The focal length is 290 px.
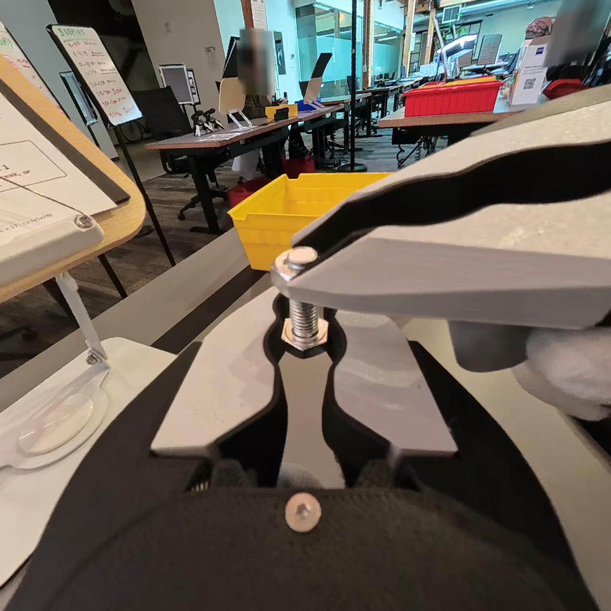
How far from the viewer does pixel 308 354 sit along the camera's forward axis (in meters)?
0.10

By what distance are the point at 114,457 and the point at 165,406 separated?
14mm

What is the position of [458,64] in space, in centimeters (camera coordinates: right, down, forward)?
(167.1, -262.2, 320.3)

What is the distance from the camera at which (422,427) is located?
6.6 cm

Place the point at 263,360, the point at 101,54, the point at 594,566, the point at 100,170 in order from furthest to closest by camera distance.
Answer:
the point at 101,54
the point at 100,170
the point at 594,566
the point at 263,360

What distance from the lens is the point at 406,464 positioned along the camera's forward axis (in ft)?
0.20

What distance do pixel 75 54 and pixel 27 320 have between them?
149.4cm

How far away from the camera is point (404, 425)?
6.6 cm

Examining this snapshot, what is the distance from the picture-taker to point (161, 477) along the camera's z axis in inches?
2.22

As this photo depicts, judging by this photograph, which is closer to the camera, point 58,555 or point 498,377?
point 58,555

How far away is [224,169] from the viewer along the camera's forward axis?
184.05 inches

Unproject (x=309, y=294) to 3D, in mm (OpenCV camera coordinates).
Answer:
(1, -3, 75)

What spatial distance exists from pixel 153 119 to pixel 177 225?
0.91 meters

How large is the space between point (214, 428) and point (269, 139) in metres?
2.84

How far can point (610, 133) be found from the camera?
7.2 centimetres

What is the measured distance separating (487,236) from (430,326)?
312 mm

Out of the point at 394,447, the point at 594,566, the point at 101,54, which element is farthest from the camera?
the point at 101,54

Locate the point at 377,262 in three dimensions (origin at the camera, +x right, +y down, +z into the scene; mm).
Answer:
(16, -10, 64)

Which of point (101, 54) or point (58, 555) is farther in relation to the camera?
point (101, 54)

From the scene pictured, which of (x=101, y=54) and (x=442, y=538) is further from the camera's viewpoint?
(x=101, y=54)

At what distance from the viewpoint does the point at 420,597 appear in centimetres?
3.9

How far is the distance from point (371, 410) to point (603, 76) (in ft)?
12.58

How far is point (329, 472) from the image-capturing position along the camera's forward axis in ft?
0.73
